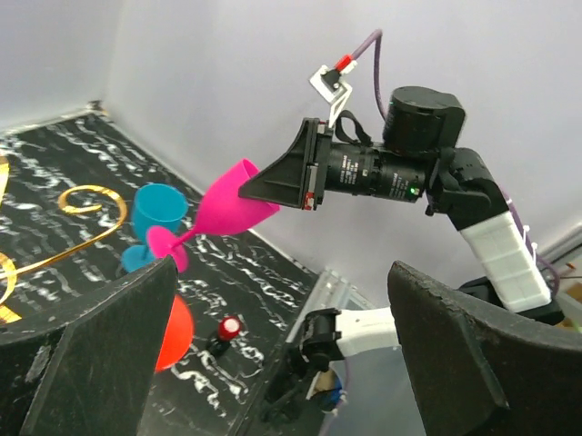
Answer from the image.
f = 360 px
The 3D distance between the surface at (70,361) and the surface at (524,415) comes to 9cm.
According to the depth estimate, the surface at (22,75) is 72cm from the camera.
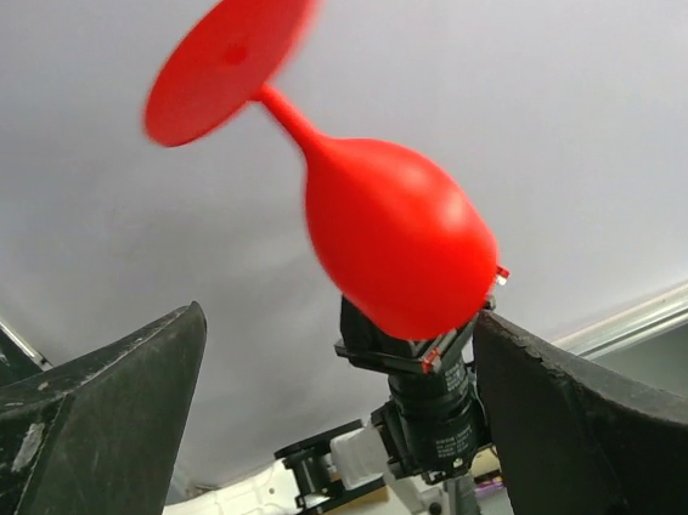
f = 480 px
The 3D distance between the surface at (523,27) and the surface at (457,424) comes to 43cm.
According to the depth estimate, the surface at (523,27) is 52cm from the camera.
